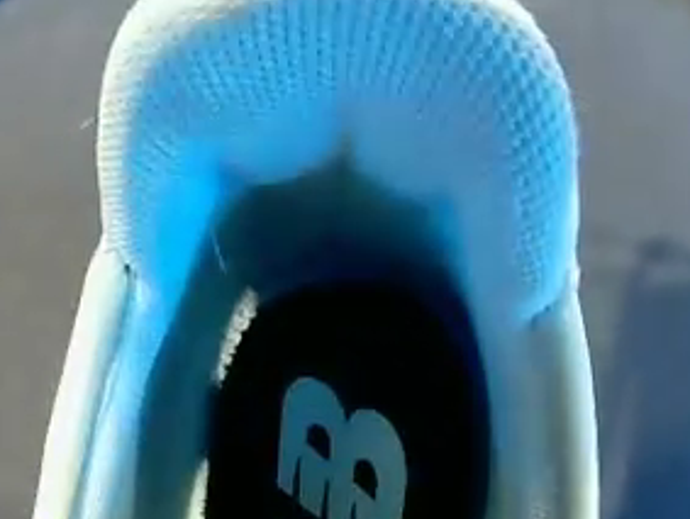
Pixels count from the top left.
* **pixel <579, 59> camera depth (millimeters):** 201
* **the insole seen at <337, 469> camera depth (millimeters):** 95
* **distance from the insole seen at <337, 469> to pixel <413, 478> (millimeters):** 16
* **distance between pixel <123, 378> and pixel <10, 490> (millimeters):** 108
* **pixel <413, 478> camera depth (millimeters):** 95
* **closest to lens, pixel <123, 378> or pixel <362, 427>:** pixel <123, 378>
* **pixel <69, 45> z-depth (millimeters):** 186
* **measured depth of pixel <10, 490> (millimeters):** 121
